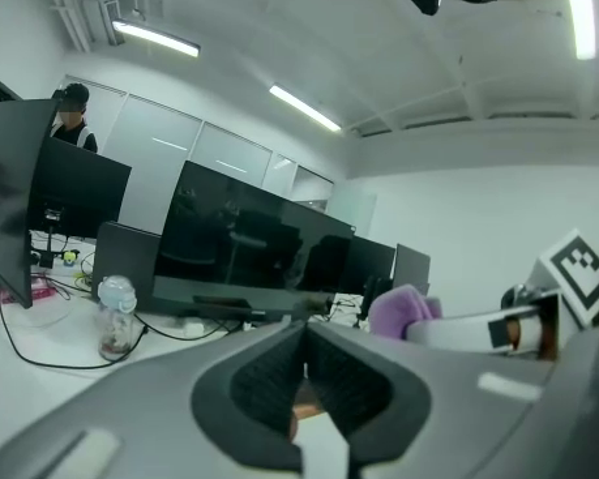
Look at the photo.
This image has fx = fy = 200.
Need to know the nearer one: the spot at pixel 330,396 or the spot at pixel 303,193. Answer: Should be the spot at pixel 330,396.
Need to know the nearer one: the cloth at 402,311 or the spot at pixel 466,312. Answer: Should be the cloth at 402,311.
Need to know the nearer one: the spot at pixel 342,289 or the spot at pixel 168,140. Answer: Should be the spot at pixel 342,289.
Need to know the nearer one: the spot at pixel 136,178 or the spot at pixel 240,155. Answer: Should be the spot at pixel 136,178.
Checking: how far is the cloth at 402,311 from the spot at pixel 136,178? Answer: Roughly 309cm.
The spot at pixel 466,312 to the spot at pixel 240,155, how far? Answer: It's about 386cm.
Say how far the spot at pixel 303,193 is from the spot at pixel 168,140. Answer: Estimated: 240cm.
